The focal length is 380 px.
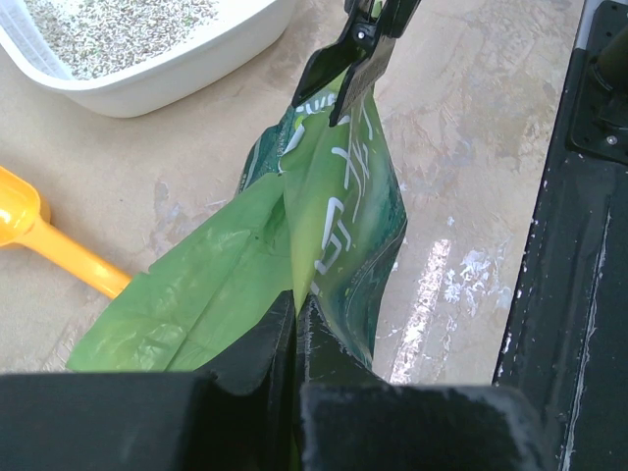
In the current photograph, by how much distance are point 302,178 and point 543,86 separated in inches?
14.54

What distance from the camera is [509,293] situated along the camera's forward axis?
0.333 m

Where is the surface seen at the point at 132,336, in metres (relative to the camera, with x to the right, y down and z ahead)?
(-0.076, 0.040, 0.155)

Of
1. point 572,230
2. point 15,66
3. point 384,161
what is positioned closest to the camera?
point 384,161

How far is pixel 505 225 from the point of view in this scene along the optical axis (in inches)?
13.84

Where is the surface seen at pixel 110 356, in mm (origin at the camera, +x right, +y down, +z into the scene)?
(-84, 47, 152)

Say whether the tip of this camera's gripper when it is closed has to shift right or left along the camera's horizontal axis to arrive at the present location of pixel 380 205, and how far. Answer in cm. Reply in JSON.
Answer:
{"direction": "right", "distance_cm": 3.9}

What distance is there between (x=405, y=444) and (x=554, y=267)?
0.366m

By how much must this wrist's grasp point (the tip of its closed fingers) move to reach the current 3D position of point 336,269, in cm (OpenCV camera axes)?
(1.5, -1.1, 2.0)

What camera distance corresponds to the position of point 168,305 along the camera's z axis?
16.2cm

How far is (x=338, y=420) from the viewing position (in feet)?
0.104

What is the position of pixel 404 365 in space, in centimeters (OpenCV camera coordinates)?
(6.9, 10.4, 31.2)

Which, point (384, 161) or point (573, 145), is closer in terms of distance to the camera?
point (384, 161)

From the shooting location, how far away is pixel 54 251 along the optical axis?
0.294m

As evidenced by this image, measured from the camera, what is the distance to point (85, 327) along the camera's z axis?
31.5cm

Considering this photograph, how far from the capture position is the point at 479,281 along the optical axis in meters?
0.335

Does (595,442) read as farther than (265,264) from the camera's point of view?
Yes

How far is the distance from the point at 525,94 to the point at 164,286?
1.320 ft

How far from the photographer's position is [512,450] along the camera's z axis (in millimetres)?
30

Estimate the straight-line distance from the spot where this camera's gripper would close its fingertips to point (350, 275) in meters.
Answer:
0.046

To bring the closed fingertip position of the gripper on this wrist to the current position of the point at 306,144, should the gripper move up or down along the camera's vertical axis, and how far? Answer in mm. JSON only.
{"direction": "up", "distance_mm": 65}

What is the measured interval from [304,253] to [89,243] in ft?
0.924

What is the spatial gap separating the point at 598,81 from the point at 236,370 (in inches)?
18.28

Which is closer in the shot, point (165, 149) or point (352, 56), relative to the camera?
point (352, 56)

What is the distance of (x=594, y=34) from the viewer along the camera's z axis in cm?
41.2

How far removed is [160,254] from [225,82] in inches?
7.36

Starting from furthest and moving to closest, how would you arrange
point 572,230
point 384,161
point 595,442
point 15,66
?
point 15,66
point 572,230
point 595,442
point 384,161
